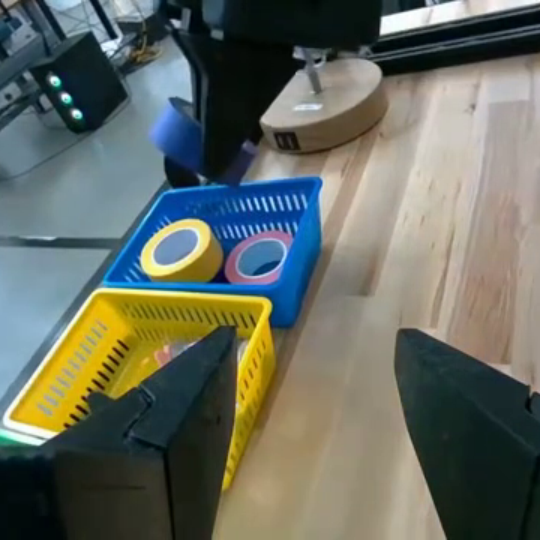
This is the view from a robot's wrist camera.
Does reaching the roll at (183, 248) mean moving the hand left or right? -> Left
how much further does the gripper need to advance to be level with the roll at (183, 248)
(in centimetres) Spell it out. -> Twenty-seven centimetres
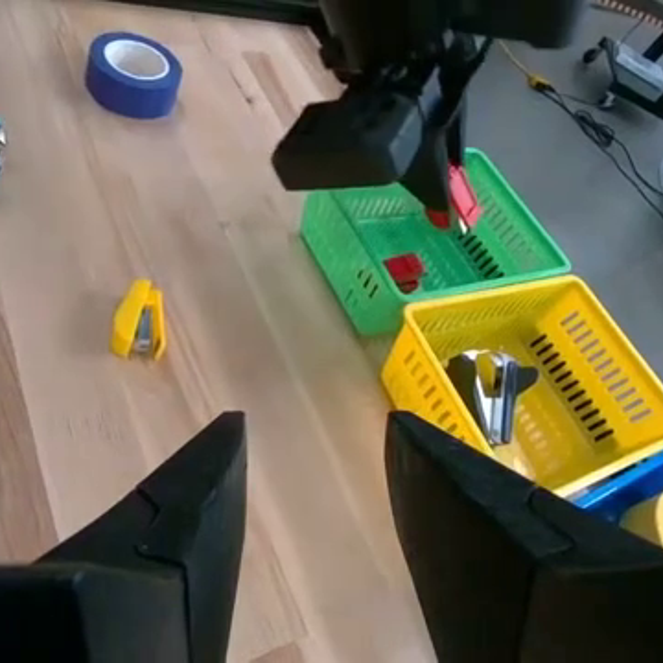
Does reaching the green basket at (389, 229) mean moving the hand left or right? -> Right
how much further does the gripper need to advance to be level with the green basket at (389, 229)
(in centimetres) Spell it out. -> Thirty-three centimetres
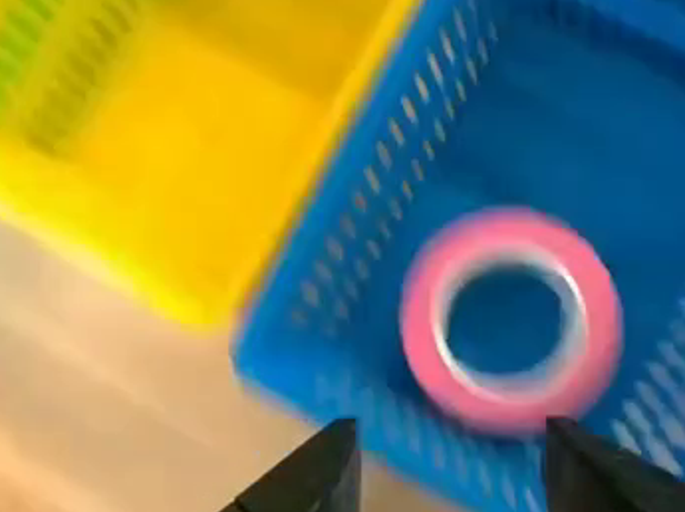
Does reaching the pink tape roll at (503, 403) mean moving the hand left or right? -> Right
how much further does the gripper need to advance to be level with the pink tape roll at (503, 403)
(in centimetres) Spell it out. -> Six centimetres
